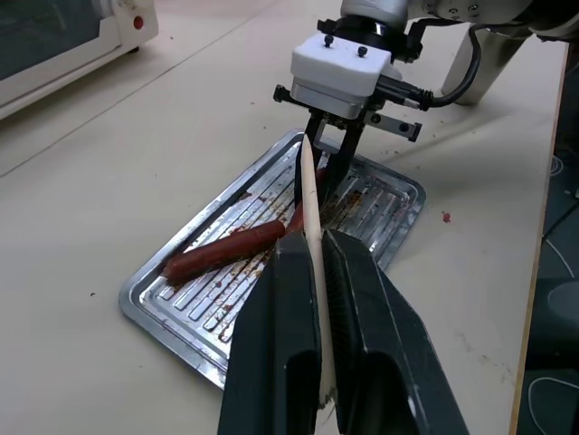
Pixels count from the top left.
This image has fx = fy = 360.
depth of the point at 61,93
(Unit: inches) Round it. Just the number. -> 14
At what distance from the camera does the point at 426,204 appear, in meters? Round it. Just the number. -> 0.28
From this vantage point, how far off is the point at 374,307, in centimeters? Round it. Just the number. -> 7
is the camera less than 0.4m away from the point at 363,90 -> Yes.
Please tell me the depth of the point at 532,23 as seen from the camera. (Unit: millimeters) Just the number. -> 245
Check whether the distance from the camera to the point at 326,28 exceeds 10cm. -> Yes.
